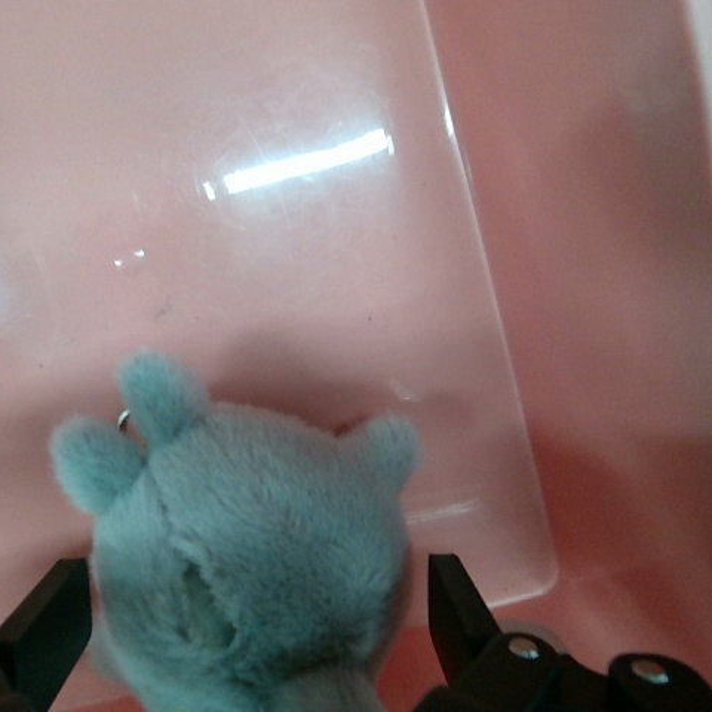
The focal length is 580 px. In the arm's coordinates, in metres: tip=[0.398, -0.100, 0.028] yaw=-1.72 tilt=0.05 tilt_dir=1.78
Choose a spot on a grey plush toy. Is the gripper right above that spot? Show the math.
Grey plush toy: at (252, 542)
Where the gripper would land: (259, 567)
Offset right in the picture ≈ 0.002 m
Offset up in the picture ≈ 0.022 m
Picture right, in the arm's axes = (cos(yaw), sin(yaw)) = (cos(-1.72), sin(-1.72)) = (-0.149, -0.989)
Picture up, in the arm's axes = (-sin(yaw), cos(yaw)) = (0.989, -0.149)
Move = offset right × picture right + offset up × picture up = 0.002 × (-0.149, -0.989) + 0.022 × (0.989, -0.149) = (0.021, -0.005) m
Goal = tip + move = (0.398, -0.100) + (0.021, -0.005) = (0.419, -0.105) m
Distance to move = √(0.021² + (-0.005)²) = 0.022 m
Lined up (within 0.02 m)? 0.022 ≥ 0.02, so no
